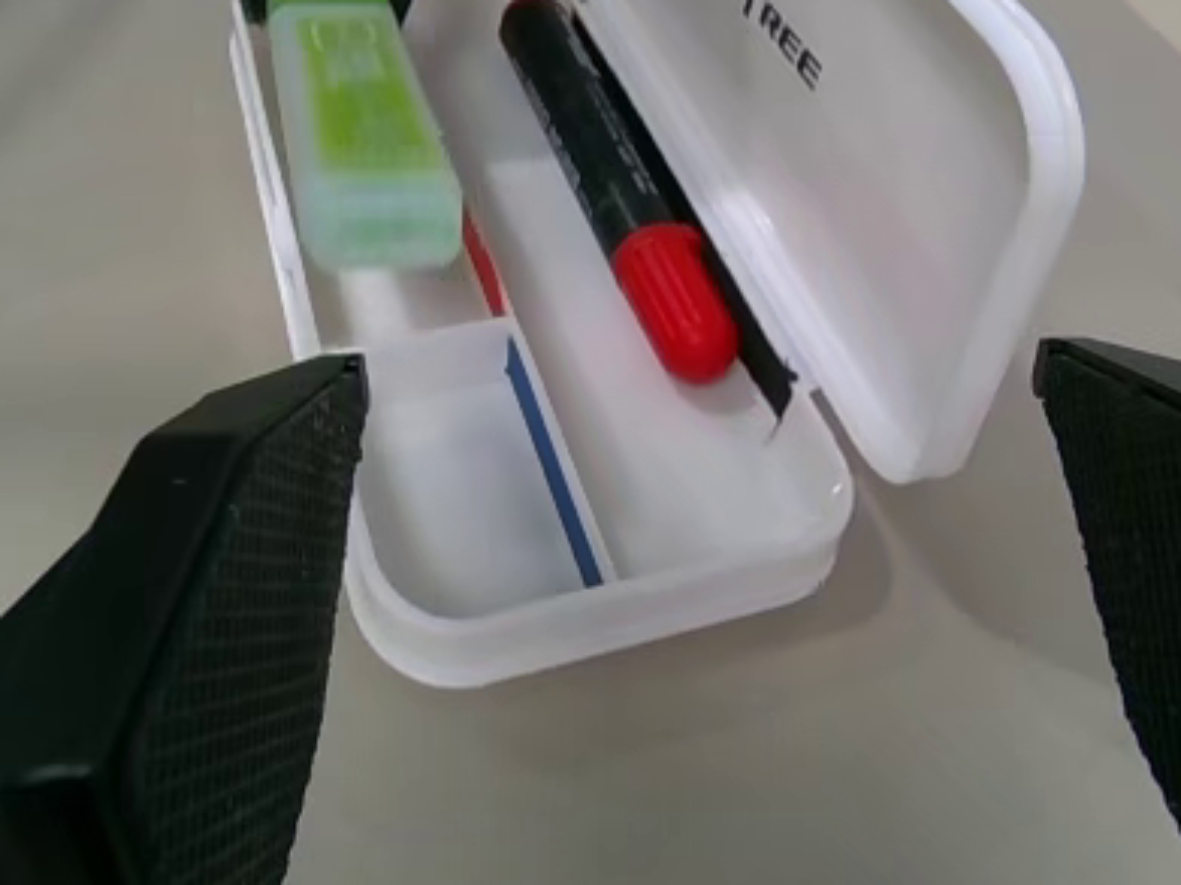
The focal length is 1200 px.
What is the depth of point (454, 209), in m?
0.223
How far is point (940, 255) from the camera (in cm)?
18.9
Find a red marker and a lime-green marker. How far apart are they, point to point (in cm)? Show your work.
Red marker: pixel (650, 252), depth ~ 24.2 cm
Lime-green marker: pixel (376, 191), depth ~ 21.8 cm
Difference in the image plane ~ 5.2 cm
Depth difference = 24.2 - 21.8 = 2.4 cm
Straight-line distance = sqrt(difference in the image plane**2 + depth difference**2) = sqrt(5.2**2 + 2.4**2) = 5.7 cm
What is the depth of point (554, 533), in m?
0.218
